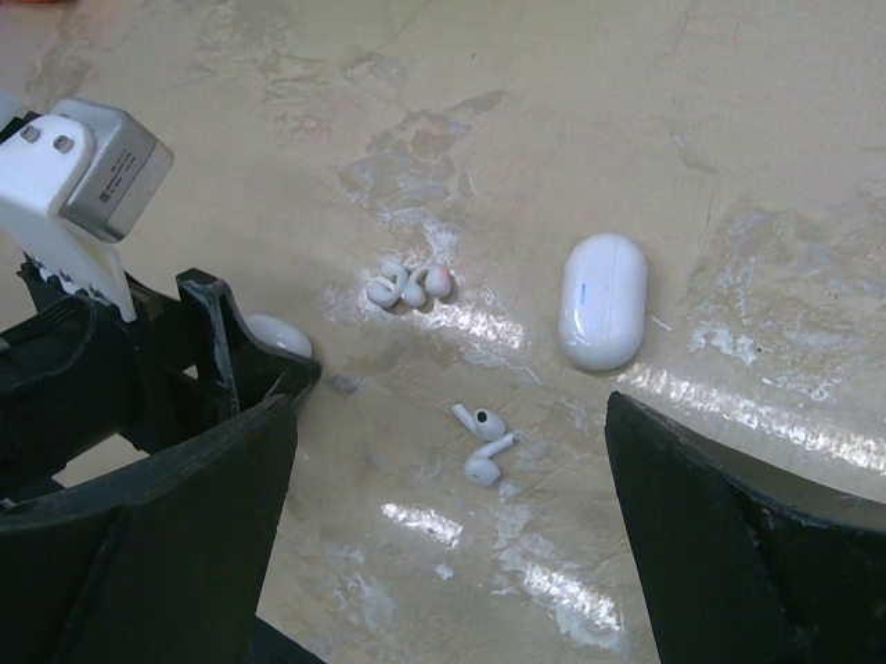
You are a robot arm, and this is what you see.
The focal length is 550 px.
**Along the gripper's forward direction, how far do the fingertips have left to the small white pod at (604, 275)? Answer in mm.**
105

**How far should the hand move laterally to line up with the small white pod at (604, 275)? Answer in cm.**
right by 7.2

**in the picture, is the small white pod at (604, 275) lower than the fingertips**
no

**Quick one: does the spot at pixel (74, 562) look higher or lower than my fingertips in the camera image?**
lower

